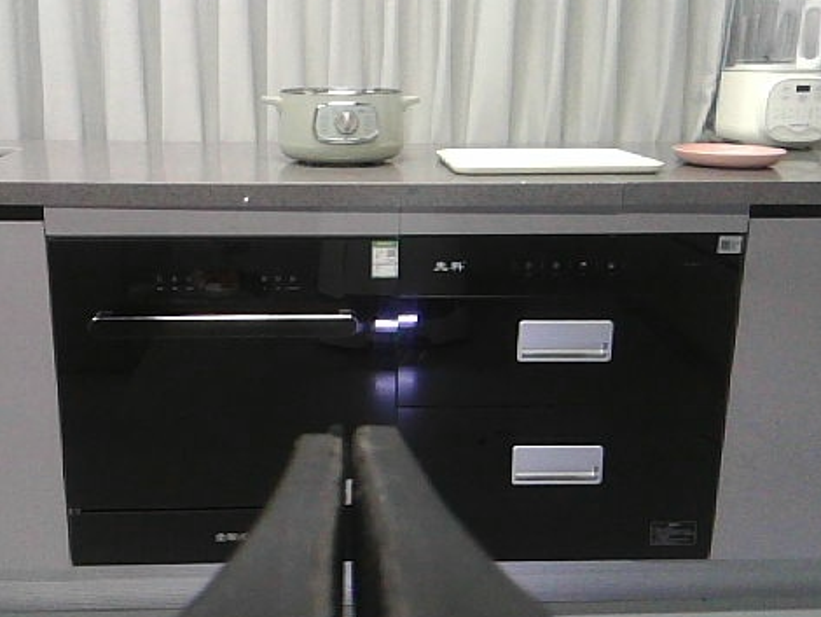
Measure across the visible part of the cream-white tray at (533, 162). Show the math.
Actual size ≈ 39.0 cm
Edges: (439, 162), (661, 162)
Size in the image = 661 - 439 = 222 px
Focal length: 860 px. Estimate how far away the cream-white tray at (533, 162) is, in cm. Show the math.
Depth = focal length · actual size / size in the image = 860 · 39.0 / 222 = 151.1 cm
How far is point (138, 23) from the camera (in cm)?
195.7
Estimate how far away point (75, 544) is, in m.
1.565
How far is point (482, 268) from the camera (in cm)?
145.5
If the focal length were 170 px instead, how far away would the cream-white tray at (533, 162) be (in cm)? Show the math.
Depth = focal length · actual size / size in the image = 170 · 39.0 / 222 = 29.9 cm
